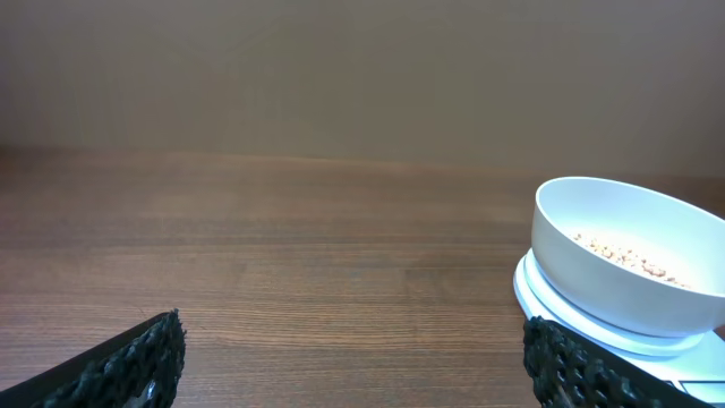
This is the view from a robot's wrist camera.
### how much to move the arm left or right and up or down so it lines up with the white scale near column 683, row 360
245 millimeters right / 158 millimeters down

### Sideways, where's the white bowl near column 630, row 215 compared to the fingertips?
266 millimeters right

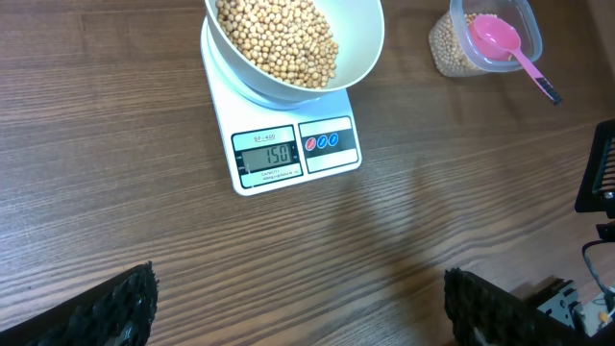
### how much to move the arm left or right and up or down so it lines up with the white bowl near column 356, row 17
48 millimeters right / 76 millimeters up

### Sideways, where's the white scale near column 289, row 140 compared to the fingertips?
20 millimeters left

